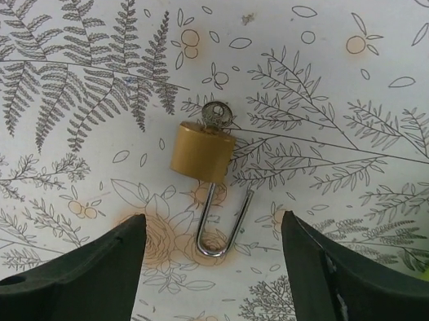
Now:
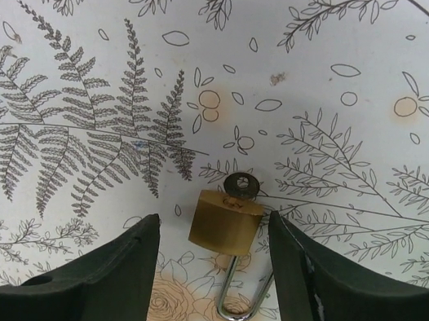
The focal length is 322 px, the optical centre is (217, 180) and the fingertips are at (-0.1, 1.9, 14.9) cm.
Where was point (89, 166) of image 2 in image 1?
[84, 101]
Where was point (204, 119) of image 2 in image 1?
[185, 56]
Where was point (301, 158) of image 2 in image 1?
[269, 92]
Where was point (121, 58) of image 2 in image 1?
out of view
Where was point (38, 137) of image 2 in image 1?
[41, 73]
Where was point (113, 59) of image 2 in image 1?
[109, 0]
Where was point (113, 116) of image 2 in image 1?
[107, 54]
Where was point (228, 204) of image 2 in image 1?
[205, 133]
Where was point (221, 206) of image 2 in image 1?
[199, 134]
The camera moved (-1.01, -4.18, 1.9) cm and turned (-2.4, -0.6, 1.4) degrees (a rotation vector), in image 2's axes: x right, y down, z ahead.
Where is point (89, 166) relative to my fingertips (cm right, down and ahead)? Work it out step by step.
Match in image 1: (84, 101)
Lens distortion: small
Without the rotation = (84, 101) rotated by (2.4, 0.6, -1.4) degrees = (84, 90)
Parallax in y = 90 - 166 = -76 px
Pixels from centre = 90 - 180 = -90 px
Depth = (focal length * move down - pixels from centre * move ahead) / parallax = (322 * (-4.18) - (-90) * 1.9) / (-76) = (-1345.96 - (-171)) / (-76) = -1174.96 / (-76) = 15.5 cm
Right of the camera = (x - centre x) * depth / focal length = (89 - 217) * 15.5 / 322 = -6.2 cm
Down from the camera = (y - centre y) * depth / focal length = (166 - 180) * 15.5 / 322 = -0.7 cm
Offset = (right, down, depth) - fingertips = (-6.2, -0.7, 15.5) - (-0.1, 1.9, 14.9) = (-6.1, -2.6, 0.6) cm
If I closed now, would that point be between the fingertips? no
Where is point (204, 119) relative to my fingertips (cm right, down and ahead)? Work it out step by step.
Match in image 1: (185, 56)
Lens distortion: small
Without the rotation = (185, 56) rotated by (2.4, 0.6, -1.4) degrees = (185, 41)
Parallax in y = 41 - 119 = -78 px
Pixels from centre = 41 - 180 = -139 px
Depth = (focal length * move down - pixels from centre * move ahead) / parallax = (322 * (-4.18) - (-139) * 1.9) / (-78) = (-1345.96 - (-264.1)) / (-78) = -1081.86 / (-78) = 13.9 cm
Right of the camera = (x - centre x) * depth / focal length = (204 - 217) * 13.9 / 322 = -0.6 cm
Down from the camera = (y - centre y) * depth / focal length = (119 - 180) * 13.9 / 322 = -2.6 cm
Offset = (right, down, depth) - fingertips = (-0.6, -2.6, 13.9) - (-0.1, 1.9, 14.9) = (-0.5, -4.5, -1.0) cm
If I closed now, would that point be between the fingertips? no
